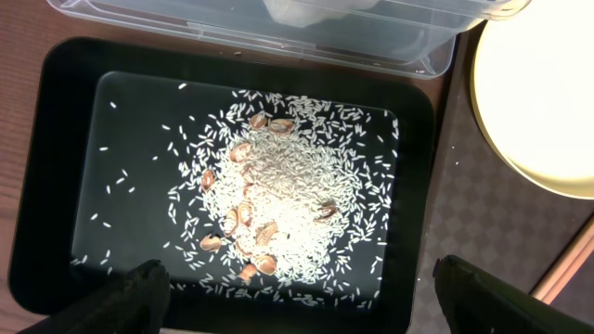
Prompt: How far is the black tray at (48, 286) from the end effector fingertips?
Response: roughly 0.222 meters

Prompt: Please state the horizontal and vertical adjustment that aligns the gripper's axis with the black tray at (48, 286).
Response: 0.180 meters left / 0.099 meters down

